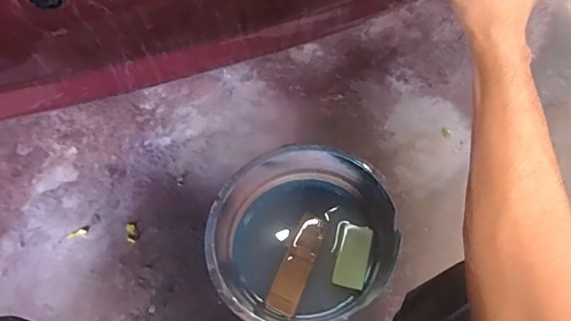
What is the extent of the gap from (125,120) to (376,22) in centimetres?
60.5

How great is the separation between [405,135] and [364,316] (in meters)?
0.37

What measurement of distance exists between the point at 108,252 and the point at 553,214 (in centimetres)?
74.7

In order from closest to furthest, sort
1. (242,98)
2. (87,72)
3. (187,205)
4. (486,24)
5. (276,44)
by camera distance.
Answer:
(486,24), (87,72), (276,44), (187,205), (242,98)

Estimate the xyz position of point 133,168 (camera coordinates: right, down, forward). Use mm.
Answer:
(-293, 13, 891)

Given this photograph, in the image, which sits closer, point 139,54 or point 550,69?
point 139,54

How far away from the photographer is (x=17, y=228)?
844 millimetres

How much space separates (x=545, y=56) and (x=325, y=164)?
694 mm

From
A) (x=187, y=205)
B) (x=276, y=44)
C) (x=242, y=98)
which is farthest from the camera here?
(x=242, y=98)

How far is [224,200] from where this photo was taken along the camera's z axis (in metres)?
0.62

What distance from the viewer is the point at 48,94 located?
17.22 inches

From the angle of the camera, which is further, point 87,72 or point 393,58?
point 393,58

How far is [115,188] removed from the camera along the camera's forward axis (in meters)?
0.88

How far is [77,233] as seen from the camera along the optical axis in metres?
0.84

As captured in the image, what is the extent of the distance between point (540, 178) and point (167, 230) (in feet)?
2.26

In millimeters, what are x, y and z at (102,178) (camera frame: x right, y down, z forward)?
(-348, 32, 884)

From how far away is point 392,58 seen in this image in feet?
3.21

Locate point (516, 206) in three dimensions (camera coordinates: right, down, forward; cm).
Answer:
(16.5, 3.2, 29.5)

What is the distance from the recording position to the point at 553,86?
0.95 meters

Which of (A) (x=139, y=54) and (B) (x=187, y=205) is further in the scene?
(B) (x=187, y=205)

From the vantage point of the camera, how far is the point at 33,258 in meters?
0.82

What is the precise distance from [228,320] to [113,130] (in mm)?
447

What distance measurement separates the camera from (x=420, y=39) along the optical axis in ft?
3.24
